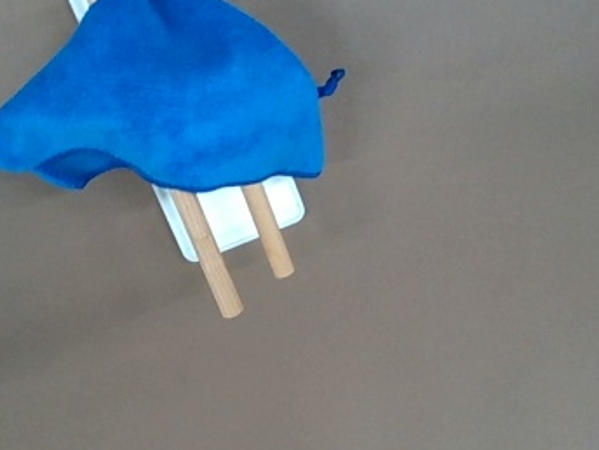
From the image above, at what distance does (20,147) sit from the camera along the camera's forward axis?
384 mm

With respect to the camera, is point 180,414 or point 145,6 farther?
point 180,414

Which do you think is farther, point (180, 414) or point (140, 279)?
point (180, 414)

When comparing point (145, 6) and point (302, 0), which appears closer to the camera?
point (145, 6)

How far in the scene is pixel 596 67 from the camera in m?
0.563

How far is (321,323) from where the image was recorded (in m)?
0.590

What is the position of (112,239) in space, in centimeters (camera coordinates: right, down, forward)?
(-15.3, 1.2, 53.9)

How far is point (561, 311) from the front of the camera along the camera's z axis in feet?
2.047

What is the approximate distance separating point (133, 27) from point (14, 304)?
0.947ft

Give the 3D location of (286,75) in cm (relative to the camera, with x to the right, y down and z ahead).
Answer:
(-0.9, -9.1, 41.5)

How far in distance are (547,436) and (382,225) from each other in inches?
10.80

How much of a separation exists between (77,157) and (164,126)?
0.272 ft

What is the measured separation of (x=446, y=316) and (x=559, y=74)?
0.222 metres

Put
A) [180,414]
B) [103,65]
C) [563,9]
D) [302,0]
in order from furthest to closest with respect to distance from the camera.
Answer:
[180,414] > [563,9] > [302,0] > [103,65]

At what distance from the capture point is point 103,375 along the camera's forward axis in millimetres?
571

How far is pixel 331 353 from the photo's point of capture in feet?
1.968

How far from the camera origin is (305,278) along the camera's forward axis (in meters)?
0.576

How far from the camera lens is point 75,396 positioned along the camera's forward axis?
1.880 feet

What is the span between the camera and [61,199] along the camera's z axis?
523 millimetres

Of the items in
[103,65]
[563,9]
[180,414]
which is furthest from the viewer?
[180,414]

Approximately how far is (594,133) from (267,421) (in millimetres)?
373

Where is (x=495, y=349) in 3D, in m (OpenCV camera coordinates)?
(0.175, 0.112, 0.625)

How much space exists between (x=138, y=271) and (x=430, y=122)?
26.7 cm
